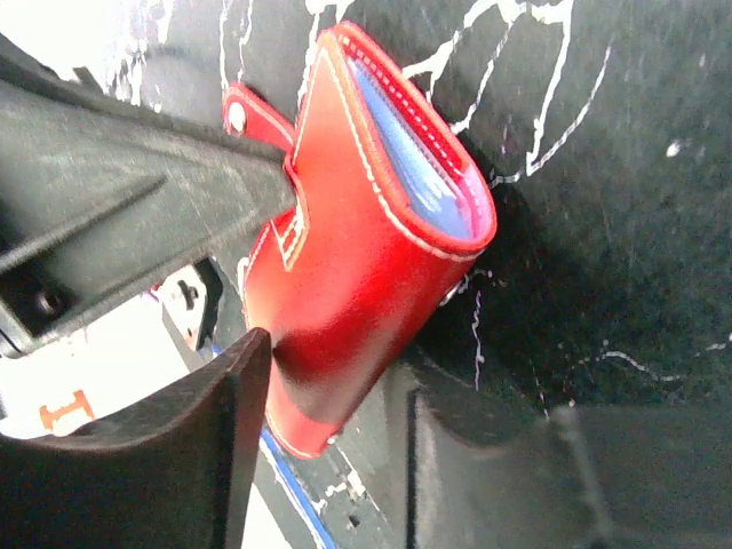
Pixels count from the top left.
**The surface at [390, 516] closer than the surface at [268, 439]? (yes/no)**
yes

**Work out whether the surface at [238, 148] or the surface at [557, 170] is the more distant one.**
the surface at [238, 148]

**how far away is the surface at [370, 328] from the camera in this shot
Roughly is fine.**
approximately 12 centimetres

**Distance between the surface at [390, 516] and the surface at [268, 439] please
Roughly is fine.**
approximately 10 centimetres

